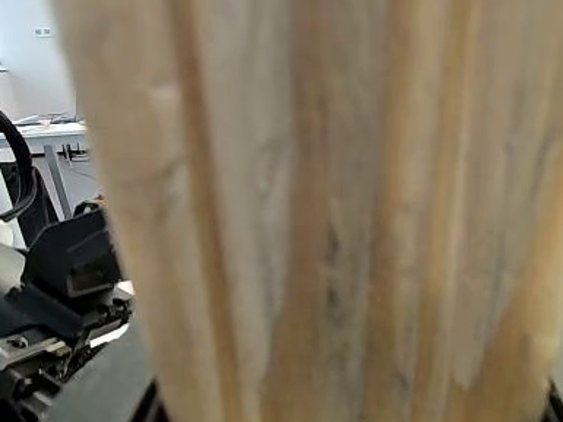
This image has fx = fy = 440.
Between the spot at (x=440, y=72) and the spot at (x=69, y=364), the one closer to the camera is the spot at (x=440, y=72).
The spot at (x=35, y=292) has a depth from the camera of 20.3 cm.
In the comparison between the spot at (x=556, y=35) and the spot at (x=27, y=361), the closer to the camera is the spot at (x=556, y=35).
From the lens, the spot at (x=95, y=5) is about 5.9 cm away.
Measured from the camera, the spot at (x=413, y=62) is 5.5 cm away.
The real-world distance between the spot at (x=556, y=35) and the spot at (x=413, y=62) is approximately 1.8 cm.
